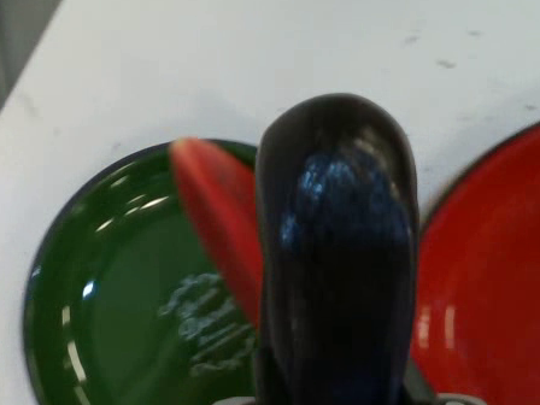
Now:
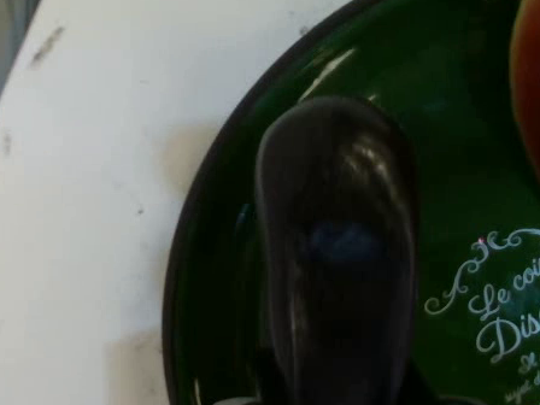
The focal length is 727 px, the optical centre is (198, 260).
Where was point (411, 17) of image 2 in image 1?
[151, 169]
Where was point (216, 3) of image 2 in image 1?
[73, 152]
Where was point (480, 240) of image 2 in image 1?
[183, 279]
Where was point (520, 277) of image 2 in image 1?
[200, 299]
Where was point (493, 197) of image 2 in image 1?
[191, 258]
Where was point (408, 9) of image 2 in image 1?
[148, 165]
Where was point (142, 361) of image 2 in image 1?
[14, 338]
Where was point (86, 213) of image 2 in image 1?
out of view
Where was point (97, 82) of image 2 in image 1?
[9, 187]
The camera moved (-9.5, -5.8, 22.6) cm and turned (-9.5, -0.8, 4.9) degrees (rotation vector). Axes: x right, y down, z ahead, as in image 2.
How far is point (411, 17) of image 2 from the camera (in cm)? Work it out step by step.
In image 1: (151, 169)
Lens distortion: small
Without the rotation = (151, 169) rotated by (9.5, 0.8, -4.9) degrees = (147, 47)
Disparity in x = 147 - 411 = -264 px
Pixels from centre = 147 - 198 = -51 px
Depth = (focal length * move right - pixels from centre * move ahead) / disparity = (727 * (-9.5) - (-51) * 22.6) / (-264) = (-6906.5 - (-1152.6)) / (-264) = -5753.9 / (-264) = 21.8 cm
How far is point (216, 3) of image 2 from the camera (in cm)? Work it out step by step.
In image 1: (73, 152)
Lens distortion: small
Without the rotation = (73, 152) rotated by (9.5, 0.8, -4.9) degrees = (64, 36)
Disparity in x = 64 - 216 = -152 px
Pixels from centre = 64 - 198 = -134 px
Depth = (focal length * move right - pixels from centre * move ahead) / disparity = (727 * (-9.5) - (-134) * 22.6) / (-152) = (-6906.5 - (-3028.4)) / (-152) = -3878.1 / (-152) = 25.5 cm
